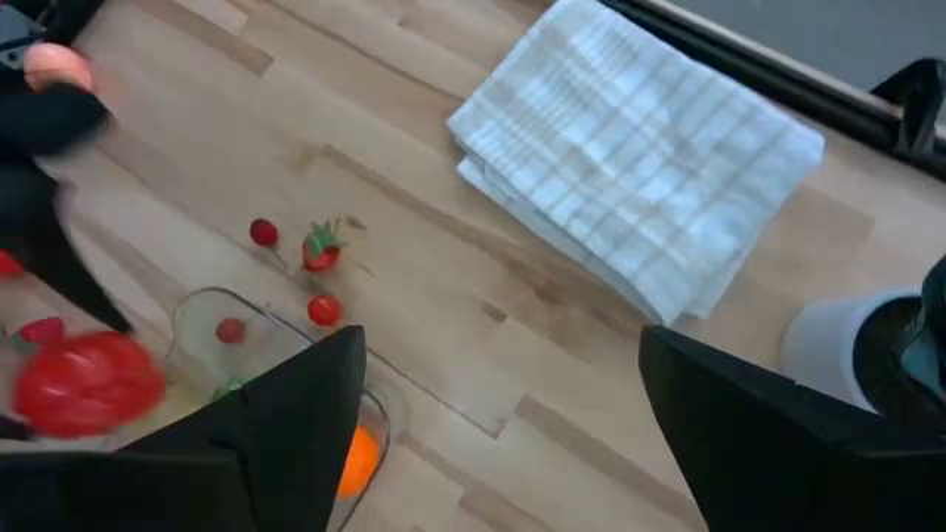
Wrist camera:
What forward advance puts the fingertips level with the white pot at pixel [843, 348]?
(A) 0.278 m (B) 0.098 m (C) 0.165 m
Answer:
C
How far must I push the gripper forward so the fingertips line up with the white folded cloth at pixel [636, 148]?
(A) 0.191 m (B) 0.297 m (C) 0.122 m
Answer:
B
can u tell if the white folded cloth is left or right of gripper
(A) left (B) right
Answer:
B
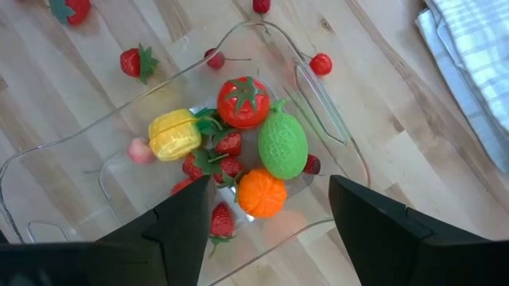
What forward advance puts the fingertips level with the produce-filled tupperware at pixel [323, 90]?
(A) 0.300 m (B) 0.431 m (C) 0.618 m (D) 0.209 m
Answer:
D
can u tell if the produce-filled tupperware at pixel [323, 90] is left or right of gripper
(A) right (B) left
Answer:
A
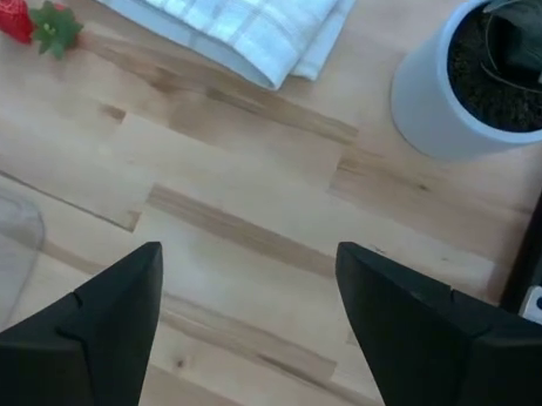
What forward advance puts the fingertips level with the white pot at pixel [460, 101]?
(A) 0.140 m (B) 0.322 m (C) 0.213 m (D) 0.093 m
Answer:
A
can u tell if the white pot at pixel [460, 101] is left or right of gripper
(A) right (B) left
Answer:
A
